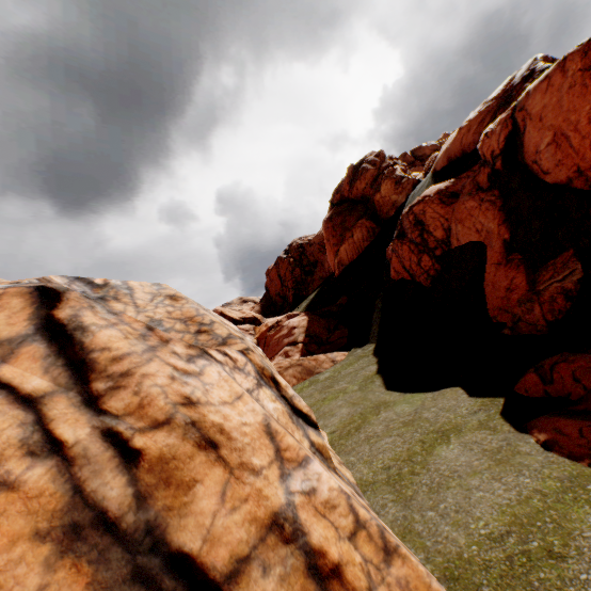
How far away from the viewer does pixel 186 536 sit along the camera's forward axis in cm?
385

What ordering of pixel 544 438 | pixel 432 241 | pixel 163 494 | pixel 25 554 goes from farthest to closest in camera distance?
pixel 432 241
pixel 544 438
pixel 163 494
pixel 25 554

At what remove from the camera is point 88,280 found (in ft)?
28.1

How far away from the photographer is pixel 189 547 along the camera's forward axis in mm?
3782

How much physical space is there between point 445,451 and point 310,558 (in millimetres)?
5050

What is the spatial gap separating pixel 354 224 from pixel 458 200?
17.5 meters

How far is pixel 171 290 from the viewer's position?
32.0 ft

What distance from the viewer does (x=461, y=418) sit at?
30.4ft

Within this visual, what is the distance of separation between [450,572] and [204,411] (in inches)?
178

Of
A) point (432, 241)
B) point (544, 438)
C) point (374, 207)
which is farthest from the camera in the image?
point (374, 207)

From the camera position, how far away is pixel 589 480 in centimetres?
594

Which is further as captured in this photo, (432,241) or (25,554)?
(432,241)

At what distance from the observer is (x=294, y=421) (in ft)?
23.5

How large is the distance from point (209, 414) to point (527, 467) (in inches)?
246

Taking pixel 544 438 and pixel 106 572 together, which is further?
pixel 544 438

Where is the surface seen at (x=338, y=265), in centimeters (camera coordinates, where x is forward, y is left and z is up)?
(3504, -440, 308)

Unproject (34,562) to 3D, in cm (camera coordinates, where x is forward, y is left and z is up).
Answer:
(308, 241, -247)

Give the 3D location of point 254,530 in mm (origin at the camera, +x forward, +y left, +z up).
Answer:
(4259, 521, -2975)

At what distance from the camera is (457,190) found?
16553 mm

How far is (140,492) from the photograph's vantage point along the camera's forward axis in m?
3.91

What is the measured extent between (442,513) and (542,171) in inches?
476

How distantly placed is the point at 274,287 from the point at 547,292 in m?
48.2

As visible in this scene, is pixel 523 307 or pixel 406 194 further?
pixel 406 194
